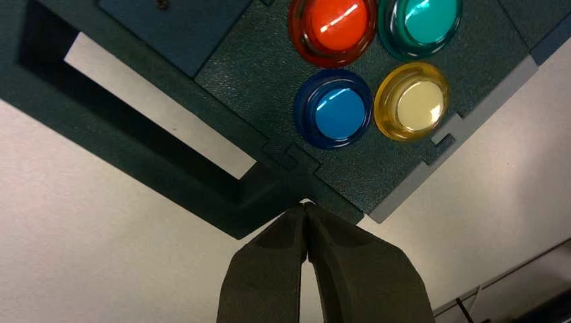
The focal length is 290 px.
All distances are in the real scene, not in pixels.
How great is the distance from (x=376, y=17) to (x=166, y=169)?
0.098 metres

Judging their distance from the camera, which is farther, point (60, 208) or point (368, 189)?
point (60, 208)

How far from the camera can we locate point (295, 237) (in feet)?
0.319

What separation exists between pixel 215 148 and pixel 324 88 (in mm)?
124

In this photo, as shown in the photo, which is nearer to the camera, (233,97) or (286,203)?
(233,97)

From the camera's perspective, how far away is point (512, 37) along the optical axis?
11.9 centimetres

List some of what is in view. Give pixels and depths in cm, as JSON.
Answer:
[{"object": "blue button", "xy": [334, 111], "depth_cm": 11.2}, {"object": "handle", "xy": [135, 145], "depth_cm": 11.1}]

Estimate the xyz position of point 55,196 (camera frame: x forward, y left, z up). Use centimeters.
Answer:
(20.8, 16.5, -2.5)

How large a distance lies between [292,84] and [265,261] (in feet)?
0.218

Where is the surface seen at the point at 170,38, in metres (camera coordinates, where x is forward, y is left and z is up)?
(0.099, 0.039, 0.043)

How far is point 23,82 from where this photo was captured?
96 millimetres

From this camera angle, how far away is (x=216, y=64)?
10.5 cm

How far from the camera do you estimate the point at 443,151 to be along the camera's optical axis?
0.451ft

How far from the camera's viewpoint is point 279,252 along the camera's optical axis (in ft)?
0.281

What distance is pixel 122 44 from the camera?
0.320ft

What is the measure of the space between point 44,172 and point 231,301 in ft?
0.667

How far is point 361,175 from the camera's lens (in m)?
0.135
